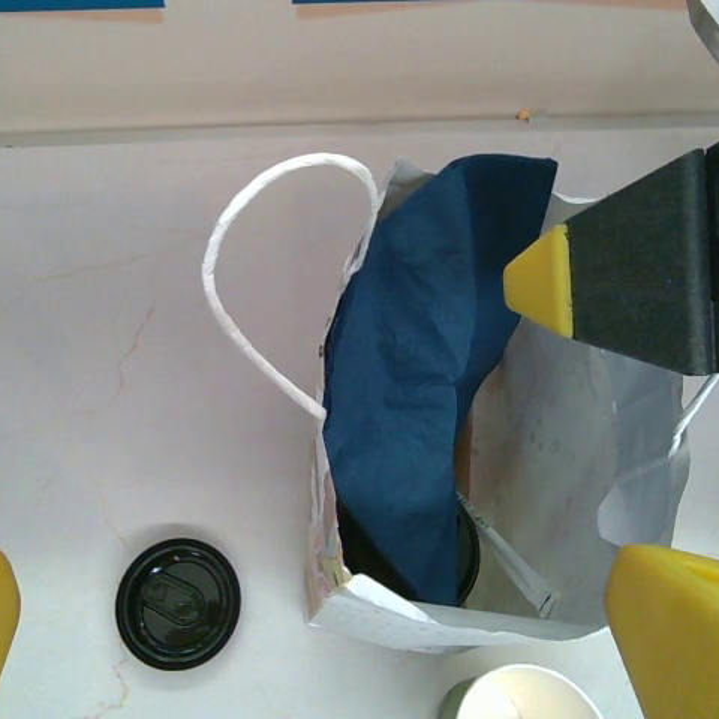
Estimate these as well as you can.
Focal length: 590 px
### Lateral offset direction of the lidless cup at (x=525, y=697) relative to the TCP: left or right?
right

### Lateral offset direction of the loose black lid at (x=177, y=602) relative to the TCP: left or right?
left

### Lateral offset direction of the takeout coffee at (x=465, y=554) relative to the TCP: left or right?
right

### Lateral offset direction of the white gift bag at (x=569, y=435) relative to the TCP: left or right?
right

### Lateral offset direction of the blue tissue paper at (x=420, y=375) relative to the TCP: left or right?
right

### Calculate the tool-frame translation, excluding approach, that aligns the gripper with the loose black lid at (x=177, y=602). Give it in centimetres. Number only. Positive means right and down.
[-9.5, 28.2]

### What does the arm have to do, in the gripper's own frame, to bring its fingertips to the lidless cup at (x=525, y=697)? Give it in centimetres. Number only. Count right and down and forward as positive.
[12.8, 25.4, 15.3]

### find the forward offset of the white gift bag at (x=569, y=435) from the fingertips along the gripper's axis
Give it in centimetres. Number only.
19.4

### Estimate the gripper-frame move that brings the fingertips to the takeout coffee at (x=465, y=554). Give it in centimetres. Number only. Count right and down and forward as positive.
[9.4, 18.3, 19.4]

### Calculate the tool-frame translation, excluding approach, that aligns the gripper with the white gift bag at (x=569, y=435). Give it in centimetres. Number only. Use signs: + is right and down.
[14.0, 9.9]

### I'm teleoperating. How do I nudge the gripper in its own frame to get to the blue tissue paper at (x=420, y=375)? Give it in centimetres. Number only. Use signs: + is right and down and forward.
[5.8, 6.7, 20.0]

